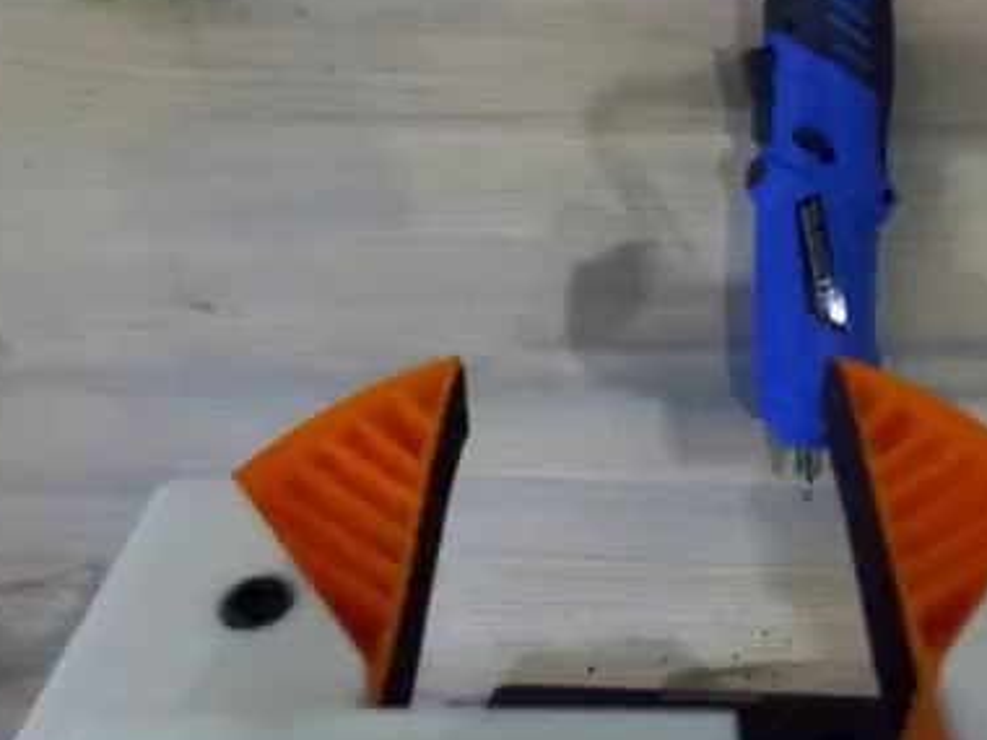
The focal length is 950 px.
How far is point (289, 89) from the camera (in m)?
0.378
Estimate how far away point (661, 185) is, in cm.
38.1
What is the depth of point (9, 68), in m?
0.379
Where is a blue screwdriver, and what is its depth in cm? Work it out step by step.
Position in the image: (819, 66)
Edge pixels: (751, 198), (892, 198)
Apparent size = 892 − 751 = 141 px
Actual size ≈ 5.1 cm
Distance = focal length × actual size / apparent size = 950 × 5.1 / 141 = 34.4 cm
